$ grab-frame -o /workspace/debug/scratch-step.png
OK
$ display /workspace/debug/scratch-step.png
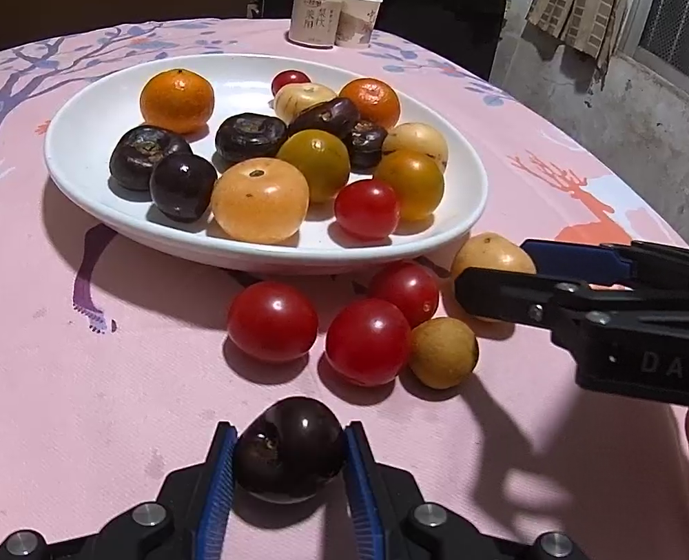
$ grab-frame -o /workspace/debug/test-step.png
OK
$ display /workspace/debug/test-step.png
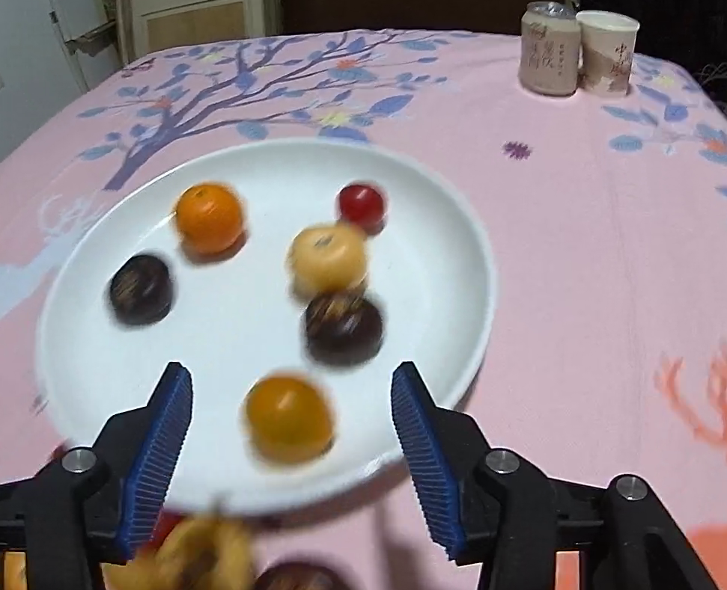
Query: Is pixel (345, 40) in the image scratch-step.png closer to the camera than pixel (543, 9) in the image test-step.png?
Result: No
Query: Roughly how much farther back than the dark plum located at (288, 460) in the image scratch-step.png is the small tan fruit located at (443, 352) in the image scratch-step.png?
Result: About 4.9 cm
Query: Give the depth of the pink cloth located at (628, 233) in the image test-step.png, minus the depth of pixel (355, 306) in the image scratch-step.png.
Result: 13.5 cm
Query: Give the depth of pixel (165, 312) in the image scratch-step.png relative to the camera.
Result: About 15.6 cm
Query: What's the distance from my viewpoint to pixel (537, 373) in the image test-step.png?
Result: About 22.5 cm
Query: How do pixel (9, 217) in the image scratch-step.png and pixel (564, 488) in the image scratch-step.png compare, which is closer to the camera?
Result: Pixel (564, 488) in the image scratch-step.png
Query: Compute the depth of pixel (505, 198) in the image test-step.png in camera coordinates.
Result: About 31.9 cm
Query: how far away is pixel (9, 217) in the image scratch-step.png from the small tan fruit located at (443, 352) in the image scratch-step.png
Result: About 22.4 cm
